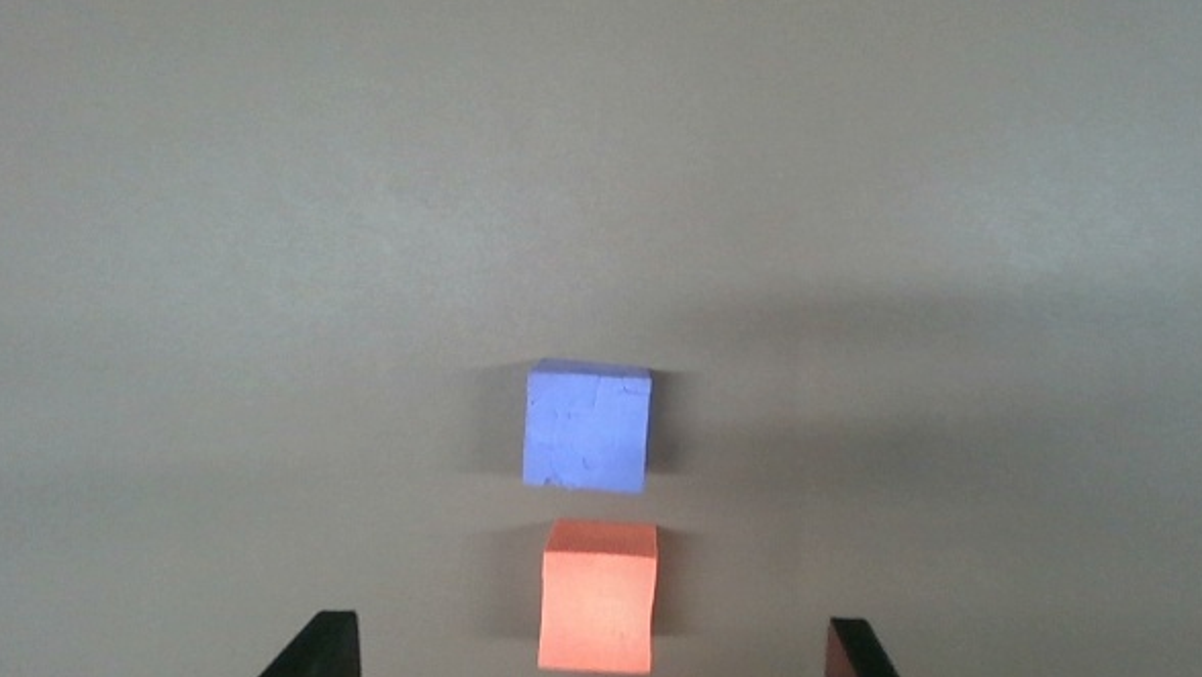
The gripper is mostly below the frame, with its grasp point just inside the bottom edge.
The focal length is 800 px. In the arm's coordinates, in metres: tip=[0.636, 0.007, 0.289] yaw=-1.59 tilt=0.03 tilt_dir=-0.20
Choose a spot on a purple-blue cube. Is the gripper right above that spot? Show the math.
Purple-blue cube: at (585, 416)
Going straight down, the gripper lands at: (622, 457)
Offset right in the image ≈ -0.018 m
Offset up in the image ≈ 0.022 m
Image right, in the arm's axes = (cos(yaw), sin(yaw)) = (cos(-1.59), sin(-1.59)) = (-0.019, -1.000)
Image up, in the arm's axes = (-sin(yaw), cos(yaw)) = (1.000, -0.019)
Move = offset right × image right + offset up × image up = -0.018 × (-0.019, -1.000) + 0.022 × (1.000, -0.019) = (0.022, 0.018) m
New position = tip + move = (0.636, 0.007) + (0.022, 0.018) = (0.658, 0.025) m
Length of the move = √(0.022² + 0.018²) = 0.028 m
Lined up (within 0.02 m)? 0.028 ≥ 0.02, so no
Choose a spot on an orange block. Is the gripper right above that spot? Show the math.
Orange block: at (599, 563)
Going straight down, the gripper lands at: (622, 457)
Offset right in the image ≈ -0.014 m
Offset up in the image ≈ -0.056 m
Image right, in the arm's axes = (cos(yaw), sin(yaw)) = (cos(-1.59), sin(-1.59)) = (-0.019, -1.000)
Image up, in the arm's axes = (-sin(yaw), cos(yaw)) = (1.000, -0.019)
Move = offset right × image right + offset up × image up = -0.014 × (-0.019, -1.000) + (-0.056) × (1.000, -0.019) = (-0.056, 0.015) m
New position = tip + move = (0.636, 0.007) + (-0.056, 0.015) = (0.580, 0.022) m
Length of the move = √((-0.056)² + 0.015²) = 0.058 m
Lined up (within 0.02 m)? 0.058 ≥ 0.02, so no
